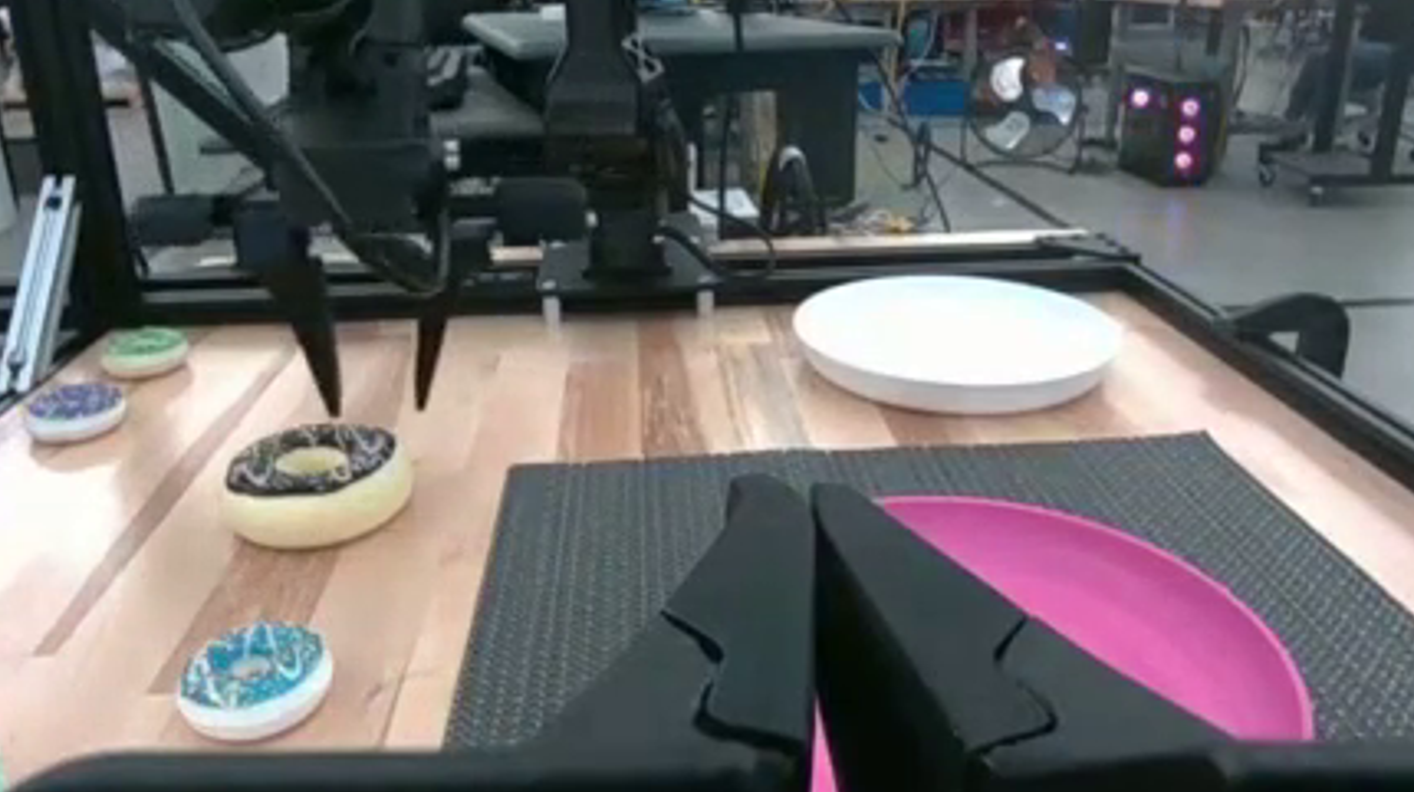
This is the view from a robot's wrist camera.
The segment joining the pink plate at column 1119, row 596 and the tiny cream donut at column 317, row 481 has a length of 33 cm.
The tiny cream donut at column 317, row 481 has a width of 8 cm.
